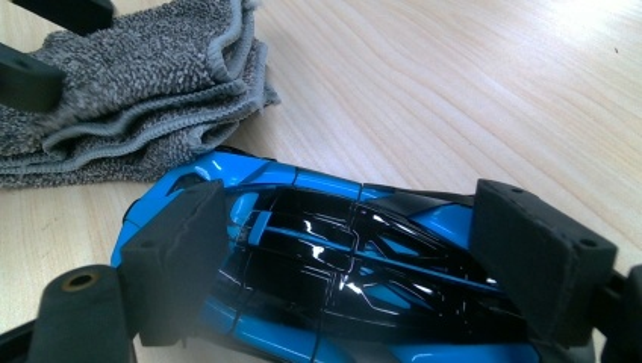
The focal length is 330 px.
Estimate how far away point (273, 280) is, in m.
0.093
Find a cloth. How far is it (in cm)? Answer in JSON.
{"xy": [165, 85], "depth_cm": 12.6}
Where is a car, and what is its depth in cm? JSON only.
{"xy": [350, 282], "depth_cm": 9.0}
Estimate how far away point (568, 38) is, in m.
0.187
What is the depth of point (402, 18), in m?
0.209
